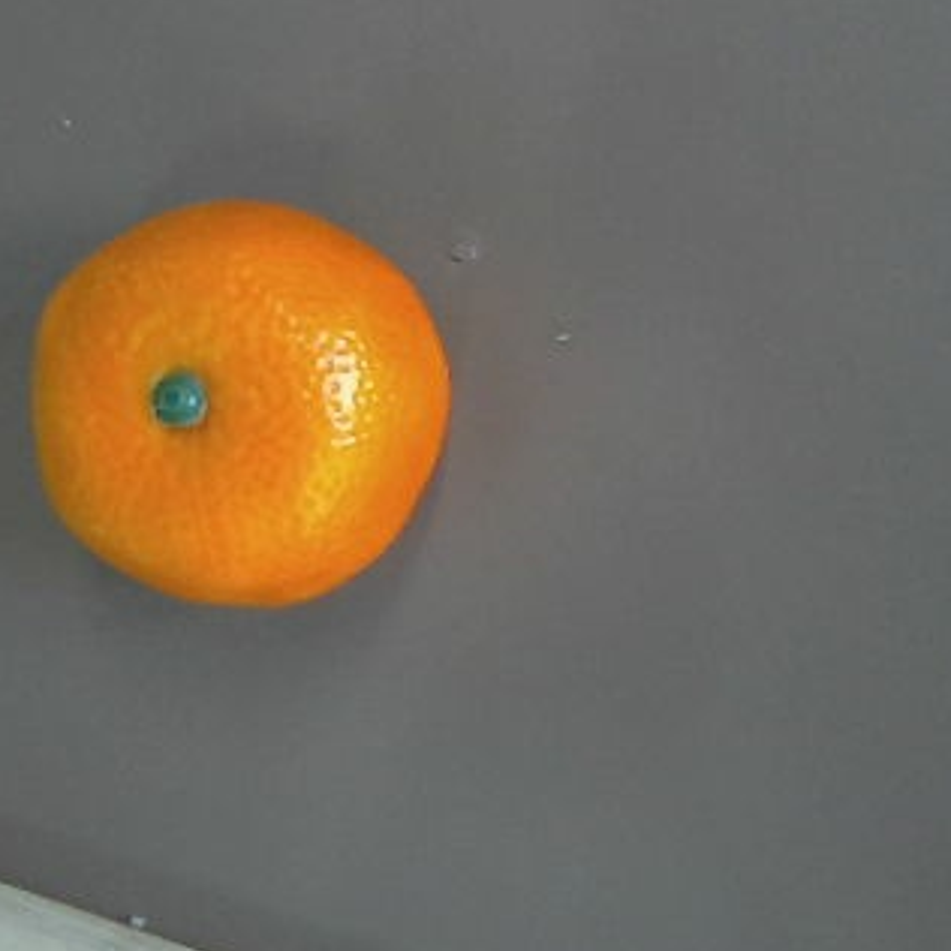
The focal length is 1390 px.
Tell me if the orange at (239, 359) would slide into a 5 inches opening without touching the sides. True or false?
True.

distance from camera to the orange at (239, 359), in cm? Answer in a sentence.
In camera coordinates, the orange at (239, 359) has a depth of 22.6 centimeters.

